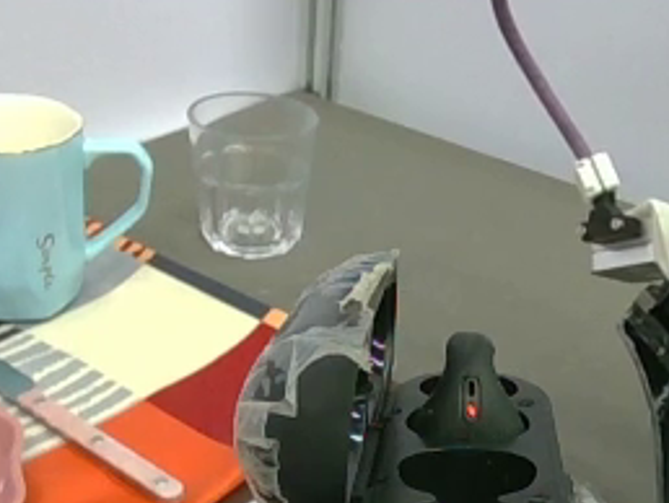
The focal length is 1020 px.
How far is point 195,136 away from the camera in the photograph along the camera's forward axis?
68.2 cm

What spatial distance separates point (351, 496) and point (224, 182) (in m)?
0.58

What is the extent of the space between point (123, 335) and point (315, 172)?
286 mm

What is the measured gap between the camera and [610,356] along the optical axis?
2.026ft

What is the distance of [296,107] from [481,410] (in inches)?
23.31

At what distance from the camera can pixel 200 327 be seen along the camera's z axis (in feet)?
1.99

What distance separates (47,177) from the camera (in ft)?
1.85

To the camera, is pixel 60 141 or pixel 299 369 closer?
pixel 299 369

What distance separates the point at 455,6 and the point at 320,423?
0.87 metres

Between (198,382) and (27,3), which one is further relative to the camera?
(27,3)

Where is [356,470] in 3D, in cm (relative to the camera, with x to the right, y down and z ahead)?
(0.3, 2.6, 11.7)

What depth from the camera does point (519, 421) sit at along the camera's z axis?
0.433 ft

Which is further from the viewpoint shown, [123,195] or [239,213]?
[123,195]

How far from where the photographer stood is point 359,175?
2.756 ft

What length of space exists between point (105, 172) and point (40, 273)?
0.776 feet

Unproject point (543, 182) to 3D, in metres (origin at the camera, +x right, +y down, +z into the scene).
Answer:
(0.176, -0.057, 0.852)

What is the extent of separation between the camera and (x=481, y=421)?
0.13 m

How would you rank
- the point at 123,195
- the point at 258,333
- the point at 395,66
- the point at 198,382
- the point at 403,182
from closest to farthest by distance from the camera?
the point at 198,382 < the point at 258,333 < the point at 123,195 < the point at 403,182 < the point at 395,66

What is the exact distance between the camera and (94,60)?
84.7 cm

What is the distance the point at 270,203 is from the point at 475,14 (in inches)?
13.71

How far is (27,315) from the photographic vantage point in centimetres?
60.4

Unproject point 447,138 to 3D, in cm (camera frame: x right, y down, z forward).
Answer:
(11.1, -10.8, 99.7)

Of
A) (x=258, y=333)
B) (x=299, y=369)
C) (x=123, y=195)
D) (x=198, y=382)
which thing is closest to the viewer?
(x=299, y=369)
